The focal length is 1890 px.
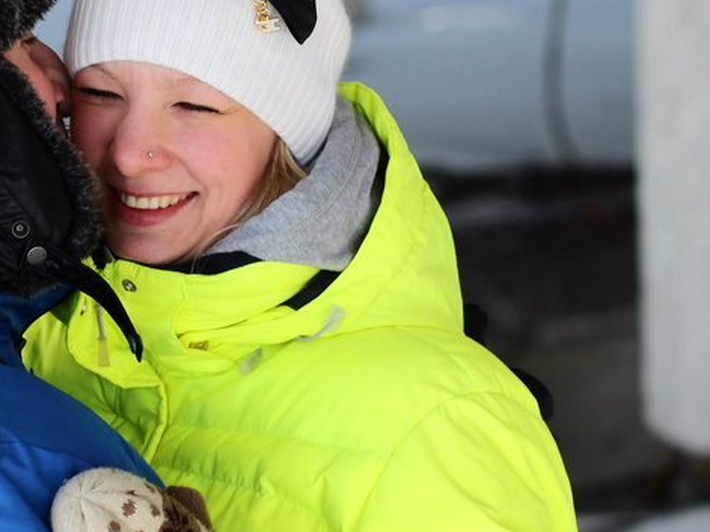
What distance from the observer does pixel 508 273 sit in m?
5.59

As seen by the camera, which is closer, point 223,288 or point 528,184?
point 223,288

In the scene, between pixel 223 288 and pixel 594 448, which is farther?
pixel 594 448

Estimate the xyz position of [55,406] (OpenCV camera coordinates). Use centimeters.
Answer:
(-23, 11, 146)

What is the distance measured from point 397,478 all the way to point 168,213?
37 centimetres

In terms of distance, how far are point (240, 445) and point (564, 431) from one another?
3966mm

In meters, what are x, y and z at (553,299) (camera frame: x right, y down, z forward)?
(0.58, 0.10, 5.64)

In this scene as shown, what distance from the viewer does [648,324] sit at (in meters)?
5.43

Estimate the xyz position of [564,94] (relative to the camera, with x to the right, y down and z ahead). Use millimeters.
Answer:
(962, -793, 8784)

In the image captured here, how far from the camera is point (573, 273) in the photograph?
575 centimetres

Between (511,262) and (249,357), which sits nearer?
(249,357)

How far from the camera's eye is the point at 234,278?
180 cm

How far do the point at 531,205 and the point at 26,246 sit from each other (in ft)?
16.1

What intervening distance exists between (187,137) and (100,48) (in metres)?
0.13

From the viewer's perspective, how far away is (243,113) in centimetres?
191

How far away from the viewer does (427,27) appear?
34.8ft

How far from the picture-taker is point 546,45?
10095 millimetres

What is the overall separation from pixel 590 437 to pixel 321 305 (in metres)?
4.06

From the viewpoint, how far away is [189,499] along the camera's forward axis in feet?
4.83

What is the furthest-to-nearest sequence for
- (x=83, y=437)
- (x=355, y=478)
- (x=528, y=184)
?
(x=528, y=184)
(x=355, y=478)
(x=83, y=437)

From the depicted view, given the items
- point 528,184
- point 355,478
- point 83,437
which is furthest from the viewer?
point 528,184

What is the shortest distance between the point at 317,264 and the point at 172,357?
17 centimetres

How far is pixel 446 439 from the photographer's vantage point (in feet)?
5.57
